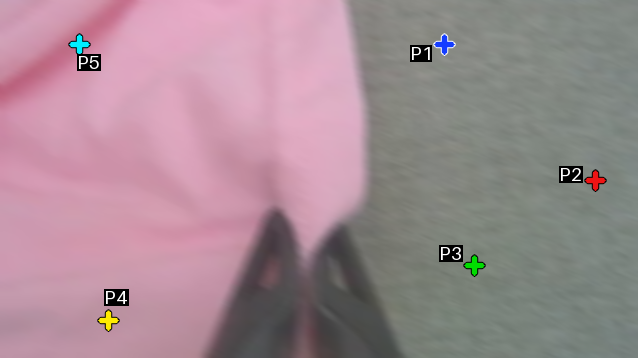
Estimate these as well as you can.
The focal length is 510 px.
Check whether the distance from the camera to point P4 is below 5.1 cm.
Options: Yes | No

No

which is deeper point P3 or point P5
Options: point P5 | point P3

point P5

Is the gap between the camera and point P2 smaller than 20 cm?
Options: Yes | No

Yes

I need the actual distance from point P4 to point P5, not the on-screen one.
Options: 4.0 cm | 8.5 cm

8.5 cm

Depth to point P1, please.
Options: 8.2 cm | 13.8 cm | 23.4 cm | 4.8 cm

13.8 cm

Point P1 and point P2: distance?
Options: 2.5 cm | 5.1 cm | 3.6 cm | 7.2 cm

5.1 cm

